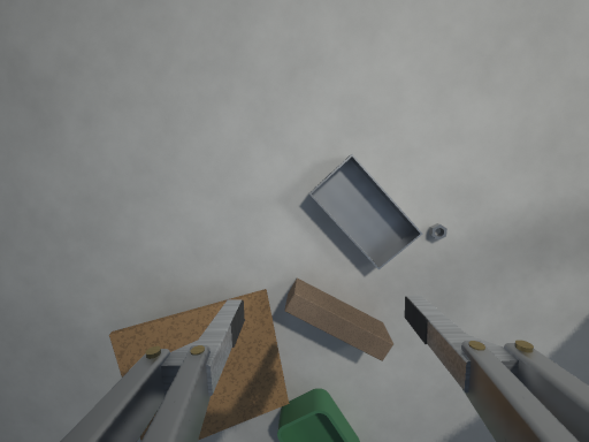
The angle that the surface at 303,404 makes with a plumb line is 0°.
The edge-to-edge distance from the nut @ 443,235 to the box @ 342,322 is 12.2 centimeters.
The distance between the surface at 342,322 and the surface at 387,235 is 11.3 centimeters.
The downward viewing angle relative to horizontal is 80°.
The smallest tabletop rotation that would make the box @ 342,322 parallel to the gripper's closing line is 29°.
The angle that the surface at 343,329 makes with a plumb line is 90°.
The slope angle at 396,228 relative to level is 0°.
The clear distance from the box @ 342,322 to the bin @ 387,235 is 6.1 centimeters.
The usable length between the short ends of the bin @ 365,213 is 11.3 centimeters.
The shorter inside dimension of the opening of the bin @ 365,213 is 5.9 centimeters.
